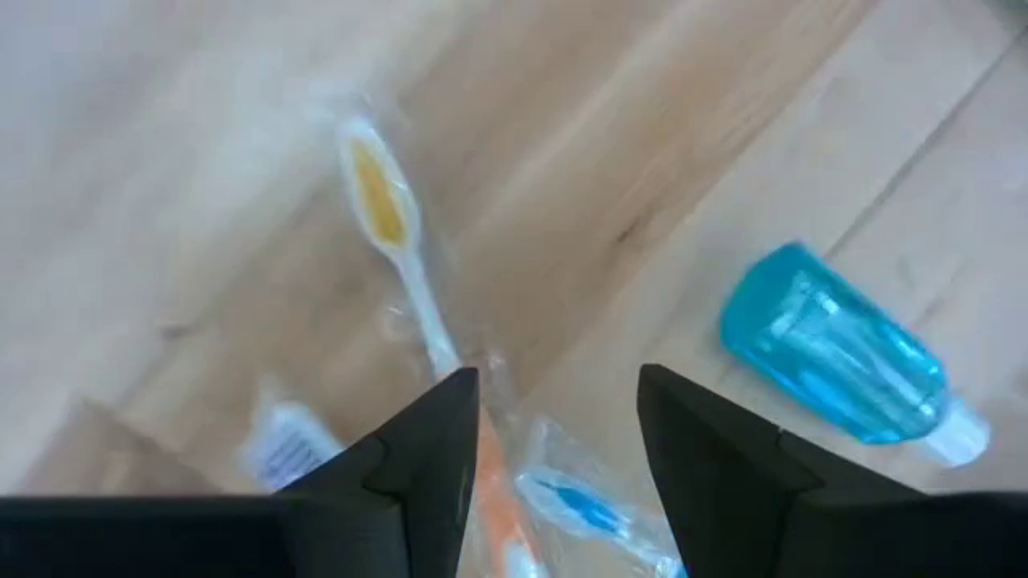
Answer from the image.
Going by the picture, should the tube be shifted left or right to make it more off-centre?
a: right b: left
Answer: a
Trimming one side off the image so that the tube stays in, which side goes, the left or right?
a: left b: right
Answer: a
